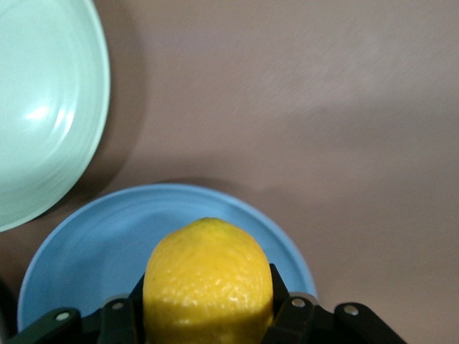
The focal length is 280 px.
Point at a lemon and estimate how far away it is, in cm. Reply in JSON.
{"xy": [208, 276], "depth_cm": 11.0}
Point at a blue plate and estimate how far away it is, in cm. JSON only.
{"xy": [100, 247], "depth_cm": 19.0}
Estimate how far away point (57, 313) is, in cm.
10.3
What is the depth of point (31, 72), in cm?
17.2
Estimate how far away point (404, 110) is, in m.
0.186
